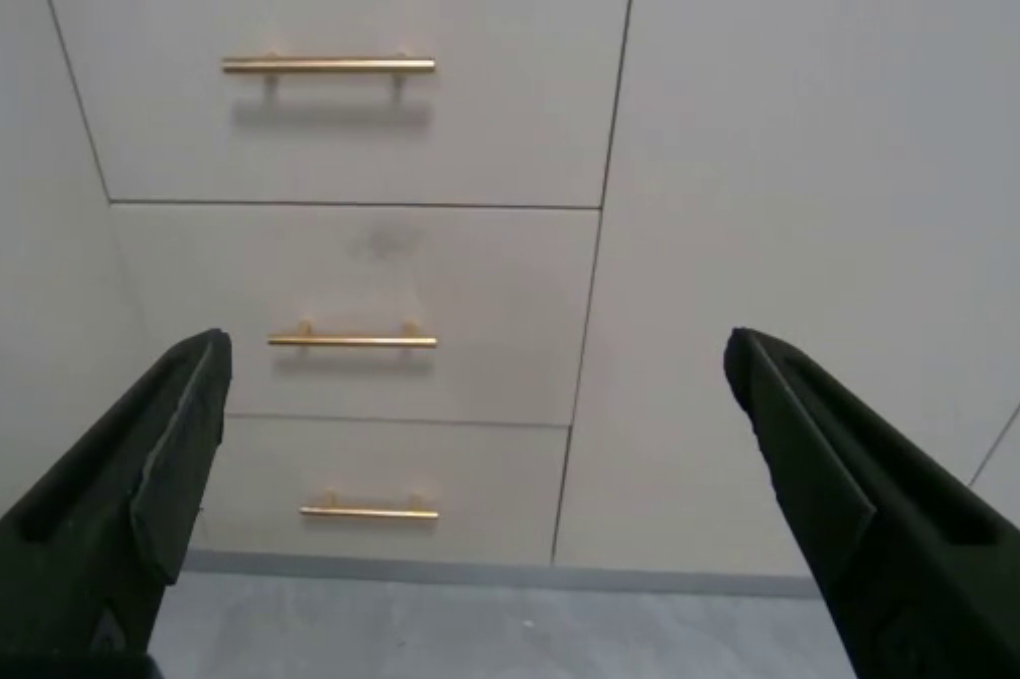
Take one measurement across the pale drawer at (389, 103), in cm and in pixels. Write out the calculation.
Actual span ≈ 36.3 cm
Edges: (83, 103), (611, 103)
Apparent span = 611 - 83 = 528 px
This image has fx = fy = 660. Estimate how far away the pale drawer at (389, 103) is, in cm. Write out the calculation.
Depth = focal length × actual span / apparent span = 660 × 36.3 / 528 = 45.4 cm
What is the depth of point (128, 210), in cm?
50.3
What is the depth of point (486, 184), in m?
0.476
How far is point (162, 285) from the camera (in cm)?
54.4
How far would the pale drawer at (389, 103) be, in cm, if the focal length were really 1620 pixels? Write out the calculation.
Depth = focal length × actual span / apparent span = 1620 × 36.3 / 528 = 111.4 cm
